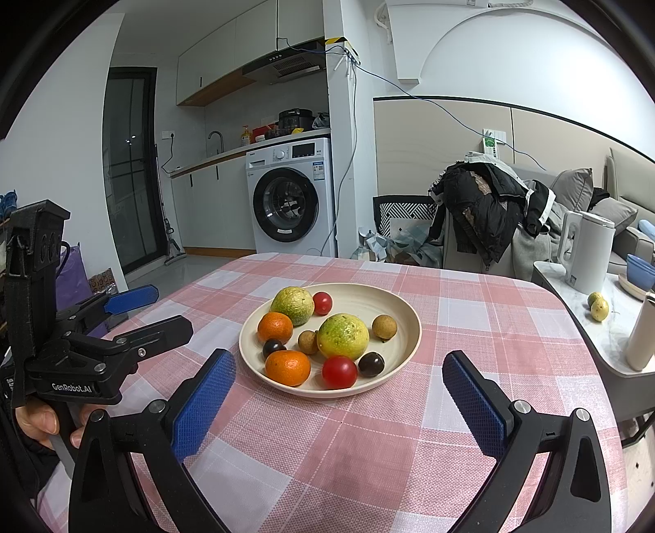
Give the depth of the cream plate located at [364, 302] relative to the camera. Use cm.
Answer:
about 35.0 cm
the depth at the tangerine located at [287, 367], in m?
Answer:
about 0.210 m
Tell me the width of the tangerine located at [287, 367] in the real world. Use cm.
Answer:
about 4.1 cm
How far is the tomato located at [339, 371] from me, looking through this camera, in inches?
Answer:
about 8.2 in
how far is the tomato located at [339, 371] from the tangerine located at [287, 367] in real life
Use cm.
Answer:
about 4.6 cm
